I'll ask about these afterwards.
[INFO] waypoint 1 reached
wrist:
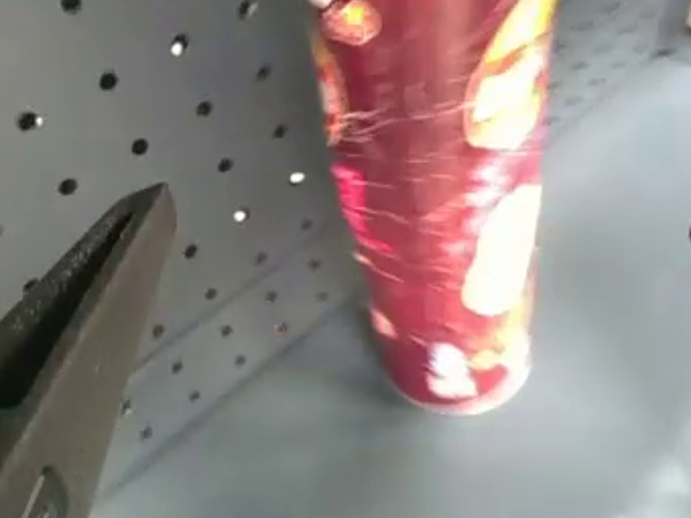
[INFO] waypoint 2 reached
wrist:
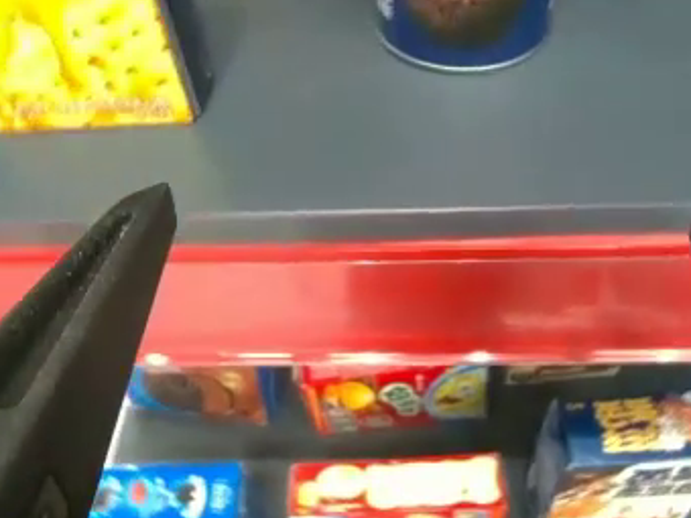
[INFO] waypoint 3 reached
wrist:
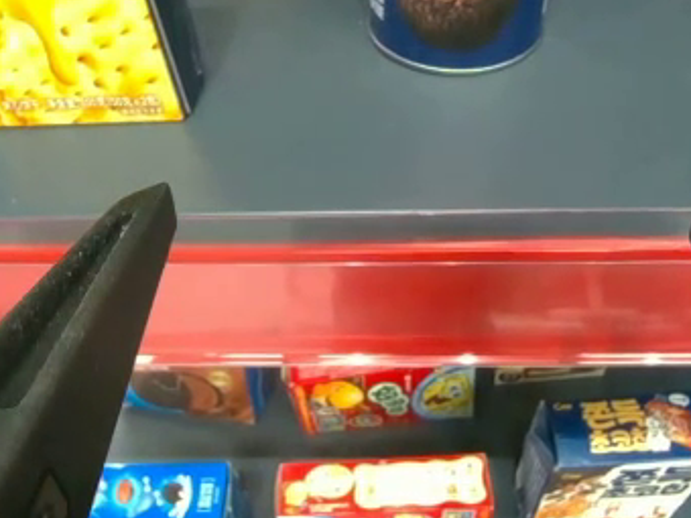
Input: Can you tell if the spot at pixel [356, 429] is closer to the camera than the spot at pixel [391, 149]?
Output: No
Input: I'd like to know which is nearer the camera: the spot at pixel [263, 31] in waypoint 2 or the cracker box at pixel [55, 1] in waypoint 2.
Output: cracker box at pixel [55, 1] in waypoint 2
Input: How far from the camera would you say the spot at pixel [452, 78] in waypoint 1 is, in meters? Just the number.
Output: 0.18
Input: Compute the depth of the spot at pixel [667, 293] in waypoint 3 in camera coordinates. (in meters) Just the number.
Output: 0.19
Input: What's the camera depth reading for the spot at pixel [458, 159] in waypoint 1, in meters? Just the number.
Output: 0.20
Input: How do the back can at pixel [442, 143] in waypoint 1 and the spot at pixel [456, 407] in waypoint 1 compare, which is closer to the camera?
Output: back can at pixel [442, 143] in waypoint 1
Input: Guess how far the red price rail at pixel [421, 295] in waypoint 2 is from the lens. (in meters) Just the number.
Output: 0.19
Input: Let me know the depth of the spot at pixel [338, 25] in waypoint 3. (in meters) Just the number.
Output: 0.24
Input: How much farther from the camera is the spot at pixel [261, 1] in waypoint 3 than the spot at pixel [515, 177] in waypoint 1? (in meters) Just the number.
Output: 0.04
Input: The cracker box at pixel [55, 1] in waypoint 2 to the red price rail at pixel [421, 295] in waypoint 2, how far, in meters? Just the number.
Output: 0.13
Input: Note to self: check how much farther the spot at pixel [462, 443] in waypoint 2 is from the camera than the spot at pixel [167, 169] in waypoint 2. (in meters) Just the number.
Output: 0.33
